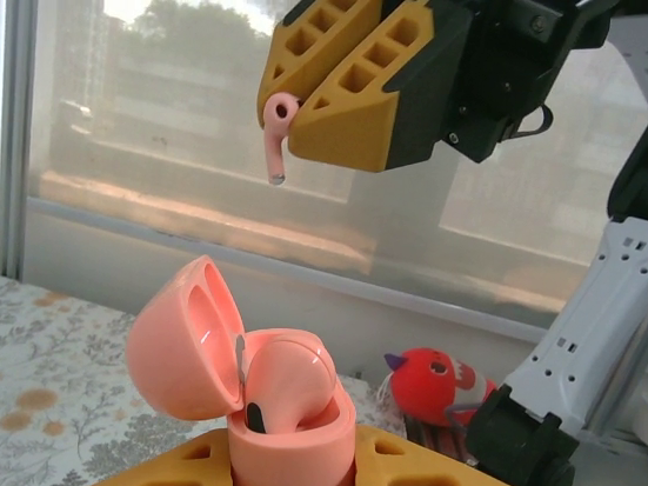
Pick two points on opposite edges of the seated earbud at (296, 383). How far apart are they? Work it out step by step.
True size ≈ 1.5 cm
Opposite edges: (245, 386), (336, 382)
Apparent size = sqrt((336 - 245)^2 + (386 - 382)^2) = 91 px
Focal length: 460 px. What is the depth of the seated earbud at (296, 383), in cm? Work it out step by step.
Distance = focal length * true size / apparent size = 460 * 1.5 / 91 = 7.6 cm
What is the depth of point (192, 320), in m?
0.076
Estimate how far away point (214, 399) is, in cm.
7.1
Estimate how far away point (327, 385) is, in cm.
7.6
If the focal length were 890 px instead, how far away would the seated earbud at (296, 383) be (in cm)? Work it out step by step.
Distance = focal length * true size / apparent size = 890 * 1.5 / 91 = 14.7 cm
